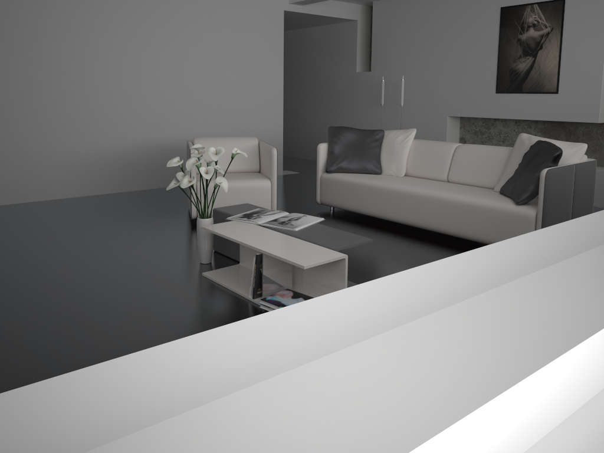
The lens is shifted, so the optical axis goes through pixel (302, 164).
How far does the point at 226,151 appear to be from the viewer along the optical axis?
506 centimetres

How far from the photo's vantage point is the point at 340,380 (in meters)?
0.36

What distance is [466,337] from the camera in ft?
1.41

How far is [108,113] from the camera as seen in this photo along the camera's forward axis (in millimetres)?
5757

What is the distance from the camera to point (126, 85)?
5842mm

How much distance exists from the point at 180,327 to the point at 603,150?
16.4 feet

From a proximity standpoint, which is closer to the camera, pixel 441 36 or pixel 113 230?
pixel 113 230

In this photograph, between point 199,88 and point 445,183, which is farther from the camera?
point 199,88

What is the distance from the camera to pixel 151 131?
6082 millimetres

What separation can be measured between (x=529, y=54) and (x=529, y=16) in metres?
0.42

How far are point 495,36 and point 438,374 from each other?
643 cm

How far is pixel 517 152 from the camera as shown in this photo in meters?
4.13

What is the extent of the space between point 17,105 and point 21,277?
263 centimetres

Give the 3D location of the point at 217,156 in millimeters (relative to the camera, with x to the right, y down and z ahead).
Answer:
(-520, -51, 3214)

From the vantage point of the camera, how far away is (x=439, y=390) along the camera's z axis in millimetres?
352

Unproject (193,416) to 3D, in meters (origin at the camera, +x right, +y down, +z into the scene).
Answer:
(-0.07, 0.16, 0.32)

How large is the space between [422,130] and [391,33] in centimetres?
148

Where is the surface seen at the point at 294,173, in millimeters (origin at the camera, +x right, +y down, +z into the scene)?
(-115, 130, 7533)

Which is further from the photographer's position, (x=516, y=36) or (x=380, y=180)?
(x=516, y=36)

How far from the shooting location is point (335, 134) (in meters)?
5.09

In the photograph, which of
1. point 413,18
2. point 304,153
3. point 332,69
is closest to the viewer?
point 413,18

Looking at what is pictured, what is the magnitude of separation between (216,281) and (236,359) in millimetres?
2697

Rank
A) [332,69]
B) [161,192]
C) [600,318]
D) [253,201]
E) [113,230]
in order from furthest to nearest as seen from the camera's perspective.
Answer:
[332,69], [161,192], [253,201], [113,230], [600,318]
